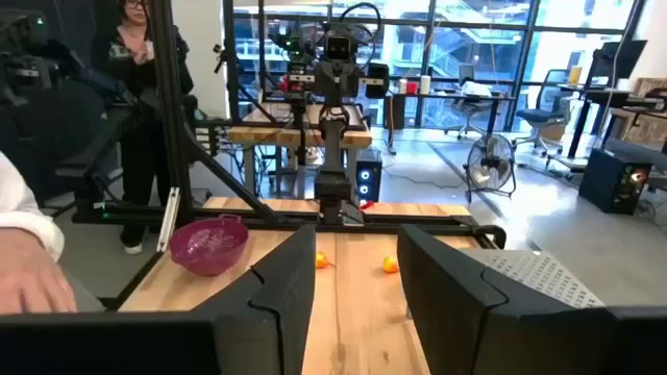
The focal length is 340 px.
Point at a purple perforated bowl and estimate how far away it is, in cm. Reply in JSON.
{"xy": [206, 244], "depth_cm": 70.2}
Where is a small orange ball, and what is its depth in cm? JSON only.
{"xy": [390, 265], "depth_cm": 69.6}
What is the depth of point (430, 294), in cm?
8.1
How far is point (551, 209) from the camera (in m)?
3.012
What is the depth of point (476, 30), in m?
4.468
